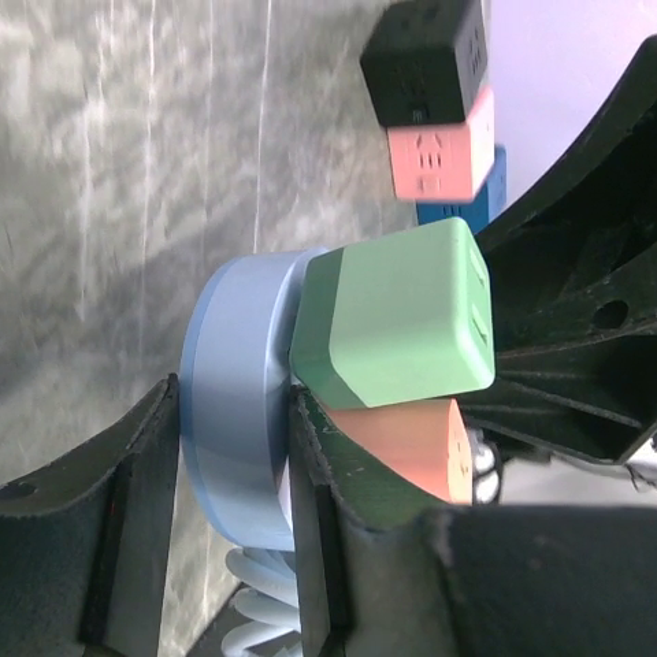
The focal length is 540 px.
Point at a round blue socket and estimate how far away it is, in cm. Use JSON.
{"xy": [234, 377], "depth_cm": 13.9}
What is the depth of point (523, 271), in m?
0.178
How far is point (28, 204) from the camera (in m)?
0.170
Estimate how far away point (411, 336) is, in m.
0.119
